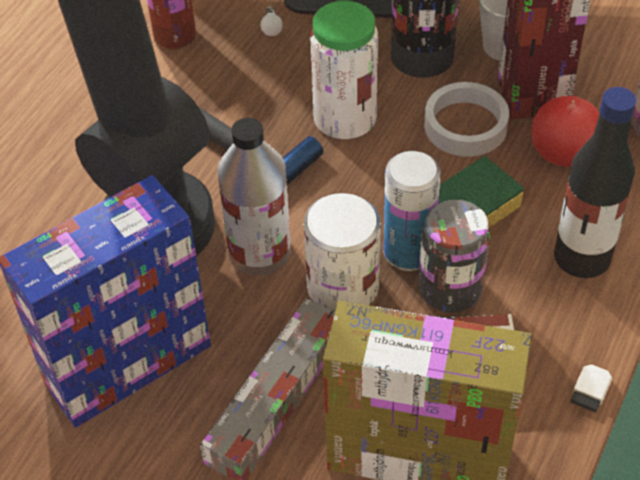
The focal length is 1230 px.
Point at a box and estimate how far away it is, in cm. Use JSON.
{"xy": [269, 394], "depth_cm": 114.5}
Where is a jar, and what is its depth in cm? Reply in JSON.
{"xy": [453, 255], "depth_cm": 117.3}
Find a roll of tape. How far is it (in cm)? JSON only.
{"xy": [466, 96], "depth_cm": 142.3}
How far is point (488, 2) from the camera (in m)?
1.464
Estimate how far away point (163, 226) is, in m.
1.060
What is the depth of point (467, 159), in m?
1.375
